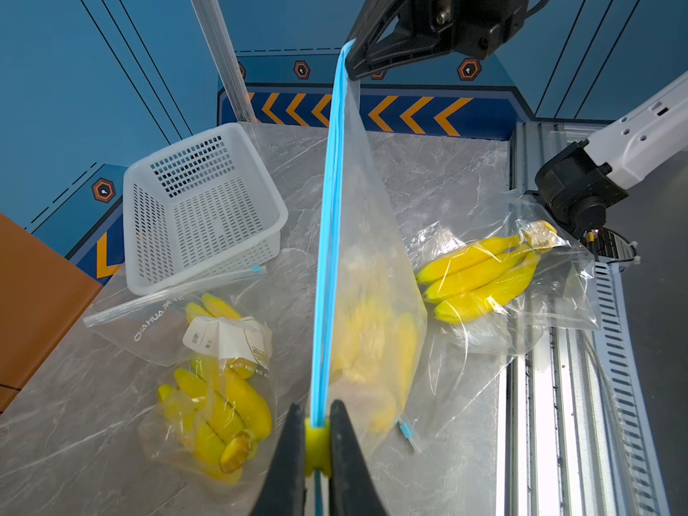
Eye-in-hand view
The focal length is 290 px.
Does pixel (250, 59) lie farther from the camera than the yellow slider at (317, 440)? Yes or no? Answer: yes
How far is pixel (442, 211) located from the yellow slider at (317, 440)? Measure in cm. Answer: around 53.6 cm
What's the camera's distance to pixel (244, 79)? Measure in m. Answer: around 0.800 m
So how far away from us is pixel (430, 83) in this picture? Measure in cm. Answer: around 67.1 cm
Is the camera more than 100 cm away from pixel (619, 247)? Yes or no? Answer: no
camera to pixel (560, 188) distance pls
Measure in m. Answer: around 0.397 m
